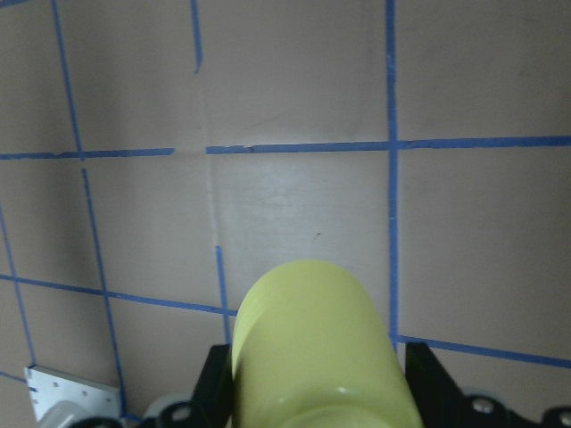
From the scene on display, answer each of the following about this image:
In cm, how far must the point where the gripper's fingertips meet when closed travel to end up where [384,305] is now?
37.9

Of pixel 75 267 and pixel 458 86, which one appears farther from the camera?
pixel 75 267

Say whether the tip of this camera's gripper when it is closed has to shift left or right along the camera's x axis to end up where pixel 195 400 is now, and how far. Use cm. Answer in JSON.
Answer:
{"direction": "left", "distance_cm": 3.7}

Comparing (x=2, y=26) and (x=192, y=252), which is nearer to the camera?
(x=192, y=252)

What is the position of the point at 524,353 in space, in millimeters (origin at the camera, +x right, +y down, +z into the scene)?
(267, 157, 465)

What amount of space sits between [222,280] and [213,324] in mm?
78

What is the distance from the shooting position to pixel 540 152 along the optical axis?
41.5cm

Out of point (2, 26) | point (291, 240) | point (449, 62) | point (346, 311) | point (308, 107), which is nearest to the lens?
point (346, 311)

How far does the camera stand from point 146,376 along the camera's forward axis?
72.3cm

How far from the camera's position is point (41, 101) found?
0.668 meters

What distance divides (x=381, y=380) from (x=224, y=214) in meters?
0.481

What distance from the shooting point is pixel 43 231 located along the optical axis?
74.2 cm

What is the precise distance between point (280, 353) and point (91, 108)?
2.037 feet

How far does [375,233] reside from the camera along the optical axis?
0.501m

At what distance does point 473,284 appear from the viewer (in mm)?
470

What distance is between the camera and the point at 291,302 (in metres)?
0.150

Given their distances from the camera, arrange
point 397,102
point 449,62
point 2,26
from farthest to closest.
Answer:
point 2,26, point 397,102, point 449,62

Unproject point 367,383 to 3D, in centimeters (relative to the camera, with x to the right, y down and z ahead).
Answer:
(2.2, 4.6, 11.2)

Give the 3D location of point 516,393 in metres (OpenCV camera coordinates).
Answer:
(0.265, 0.208, 0.479)

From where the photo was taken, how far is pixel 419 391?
136mm

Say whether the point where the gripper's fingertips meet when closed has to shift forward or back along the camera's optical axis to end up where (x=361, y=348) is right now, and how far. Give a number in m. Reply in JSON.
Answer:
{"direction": "back", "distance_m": 0.035}

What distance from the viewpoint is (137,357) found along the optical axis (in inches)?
28.38

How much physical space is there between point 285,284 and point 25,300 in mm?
840

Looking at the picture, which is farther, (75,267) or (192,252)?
(75,267)

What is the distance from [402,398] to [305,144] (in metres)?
0.418

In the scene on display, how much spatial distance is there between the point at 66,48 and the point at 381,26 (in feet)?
1.546

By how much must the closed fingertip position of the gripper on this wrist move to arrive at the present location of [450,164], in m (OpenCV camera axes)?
(0.165, -0.112, 0.290)
